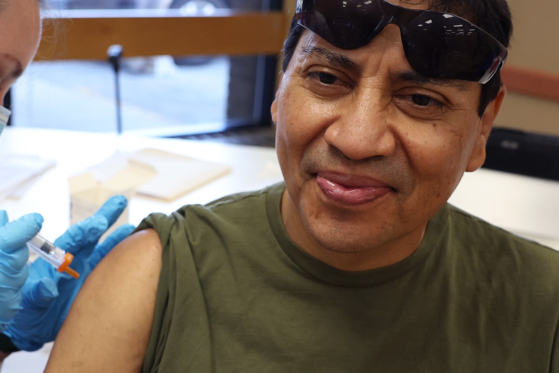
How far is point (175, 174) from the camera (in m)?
2.35
